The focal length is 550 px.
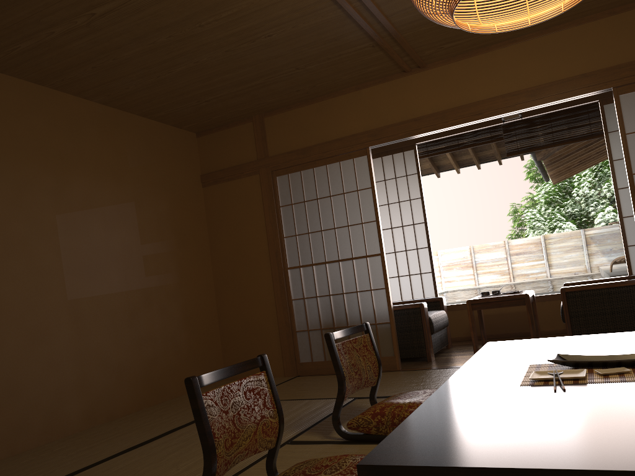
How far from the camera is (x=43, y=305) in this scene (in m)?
3.75

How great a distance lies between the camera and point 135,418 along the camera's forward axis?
407cm

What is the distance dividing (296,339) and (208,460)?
11.0 feet

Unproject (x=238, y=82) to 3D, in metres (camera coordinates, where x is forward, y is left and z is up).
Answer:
(4.41, 0.63, 1.34)

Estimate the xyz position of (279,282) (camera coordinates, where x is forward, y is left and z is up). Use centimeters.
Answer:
(515, 36, -31)

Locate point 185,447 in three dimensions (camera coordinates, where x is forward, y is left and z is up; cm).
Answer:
(306, 74, -110)

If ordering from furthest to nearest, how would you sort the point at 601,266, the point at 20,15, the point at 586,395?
the point at 601,266 → the point at 20,15 → the point at 586,395

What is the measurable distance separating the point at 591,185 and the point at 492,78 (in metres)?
13.1

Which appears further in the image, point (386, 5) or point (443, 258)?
point (443, 258)

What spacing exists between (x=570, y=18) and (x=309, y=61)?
76.3 inches

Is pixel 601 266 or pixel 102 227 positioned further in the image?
pixel 601 266

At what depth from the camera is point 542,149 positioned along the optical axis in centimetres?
579

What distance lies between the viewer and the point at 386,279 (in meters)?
4.72

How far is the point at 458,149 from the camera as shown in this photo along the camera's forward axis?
20.3ft

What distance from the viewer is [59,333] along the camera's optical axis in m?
3.83

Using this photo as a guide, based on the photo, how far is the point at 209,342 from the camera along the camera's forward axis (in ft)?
17.4

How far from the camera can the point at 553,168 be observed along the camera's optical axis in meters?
8.79

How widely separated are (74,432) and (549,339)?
3156mm

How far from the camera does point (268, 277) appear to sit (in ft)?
17.1

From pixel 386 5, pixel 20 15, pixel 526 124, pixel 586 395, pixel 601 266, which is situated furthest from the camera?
pixel 601 266

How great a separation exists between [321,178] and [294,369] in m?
4.42

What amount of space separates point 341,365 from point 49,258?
7.56ft
